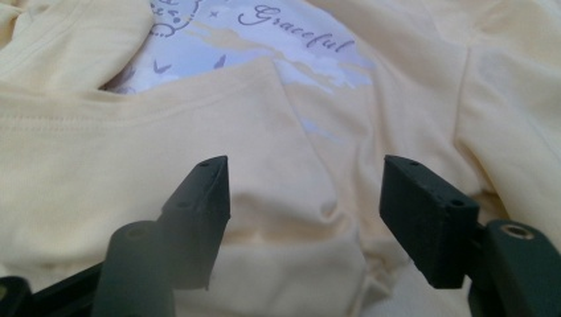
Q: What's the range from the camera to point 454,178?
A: 5.6 inches
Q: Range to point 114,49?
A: 7.0 inches
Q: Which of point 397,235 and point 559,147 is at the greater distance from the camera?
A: point 559,147
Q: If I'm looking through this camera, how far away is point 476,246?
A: 2.6 inches
